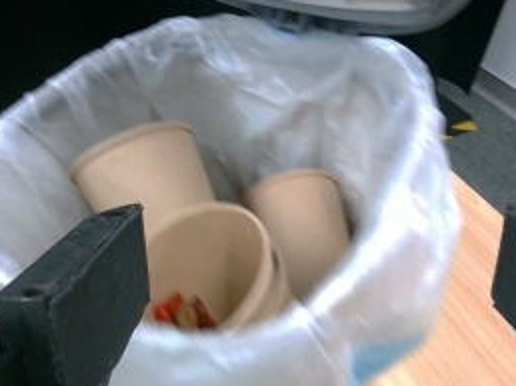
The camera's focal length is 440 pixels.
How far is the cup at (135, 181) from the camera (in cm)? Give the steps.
Actual span ≈ 6.4 cm
Opposite edges: (91, 204), (196, 151)
Span in the image = sqrt((196 - 91)^2 + (204 - 151)^2) = 118 px
Depth = focal length * actual span / span in the image = 440 * 6.4 / 118 = 23.9 cm
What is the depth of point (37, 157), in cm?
21.8
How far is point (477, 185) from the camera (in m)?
1.39
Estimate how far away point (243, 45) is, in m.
0.27
